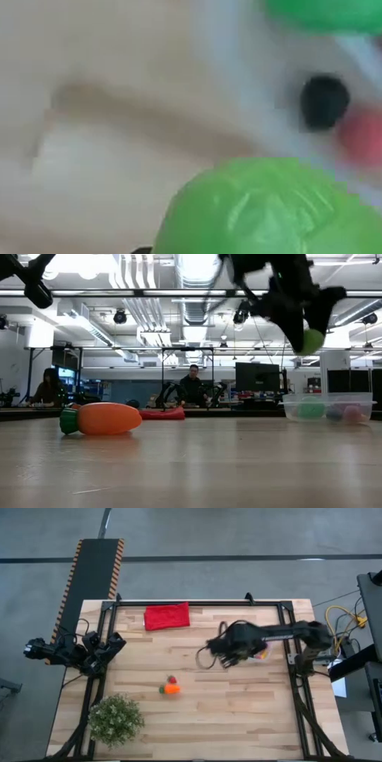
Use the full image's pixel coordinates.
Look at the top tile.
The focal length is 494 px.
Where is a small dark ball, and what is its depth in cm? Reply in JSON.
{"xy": [325, 100], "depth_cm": 23.9}
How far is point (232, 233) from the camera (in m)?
0.086
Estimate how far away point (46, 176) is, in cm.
22.2
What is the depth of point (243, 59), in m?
0.229
